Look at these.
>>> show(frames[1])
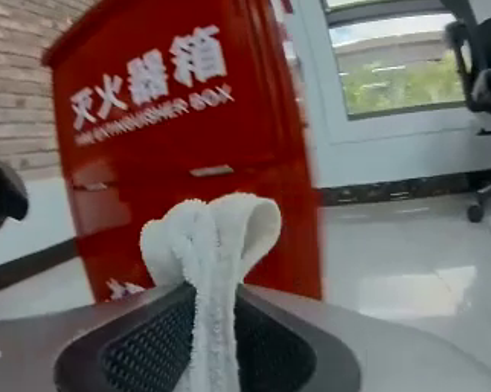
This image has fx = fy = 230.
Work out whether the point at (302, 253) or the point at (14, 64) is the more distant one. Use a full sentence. For the point at (302, 253) versus the point at (14, 64), the deeper object is the point at (14, 64).
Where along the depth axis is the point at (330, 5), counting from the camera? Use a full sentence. Along the camera's viewing axis, the point at (330, 5) is 43.9 inches out.
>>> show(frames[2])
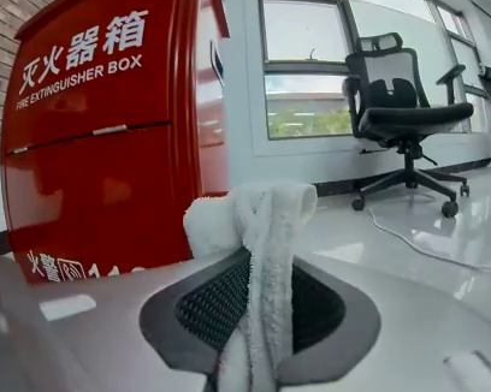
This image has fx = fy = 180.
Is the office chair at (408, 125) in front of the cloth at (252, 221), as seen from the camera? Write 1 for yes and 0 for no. 0
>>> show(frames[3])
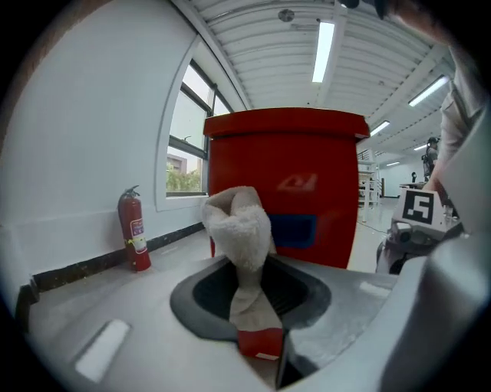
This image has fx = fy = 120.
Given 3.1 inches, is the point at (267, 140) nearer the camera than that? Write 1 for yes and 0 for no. 0
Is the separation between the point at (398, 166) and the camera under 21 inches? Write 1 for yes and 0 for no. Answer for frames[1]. 0
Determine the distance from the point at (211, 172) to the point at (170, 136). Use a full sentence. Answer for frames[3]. The distance separating the point at (211, 172) and the point at (170, 136) is roughly 56.7 inches.
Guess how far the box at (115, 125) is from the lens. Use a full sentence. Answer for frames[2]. Along the camera's viewing axis, the box at (115, 125) is 5.5 inches out.
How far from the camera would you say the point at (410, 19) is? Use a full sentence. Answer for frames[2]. The distance from the camera to the point at (410, 19) is 39.2 inches.
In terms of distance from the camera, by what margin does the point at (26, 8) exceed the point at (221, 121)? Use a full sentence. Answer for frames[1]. With the point at (221, 121) set to zero depth, the point at (26, 8) sits at 14.2 inches.
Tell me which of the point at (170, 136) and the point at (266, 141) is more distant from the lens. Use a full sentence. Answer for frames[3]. Of the point at (170, 136) and the point at (266, 141), the one with the larger depth is the point at (170, 136).
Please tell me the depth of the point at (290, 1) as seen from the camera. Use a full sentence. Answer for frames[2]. The point at (290, 1) lies at roughly 42.8 inches from the camera.
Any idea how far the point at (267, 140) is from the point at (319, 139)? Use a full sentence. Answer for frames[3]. The distance separating the point at (267, 140) and the point at (319, 139) is roughly 2.2 inches.
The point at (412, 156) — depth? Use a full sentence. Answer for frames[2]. From where the picture was taken, the point at (412, 156) is about 25.1 inches away.
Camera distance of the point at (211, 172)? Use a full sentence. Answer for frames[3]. As far as I can tell, the point at (211, 172) is 5.7 inches from the camera.
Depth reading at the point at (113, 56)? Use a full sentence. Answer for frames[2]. Looking through the camera, the point at (113, 56) is about 4.8 inches away.
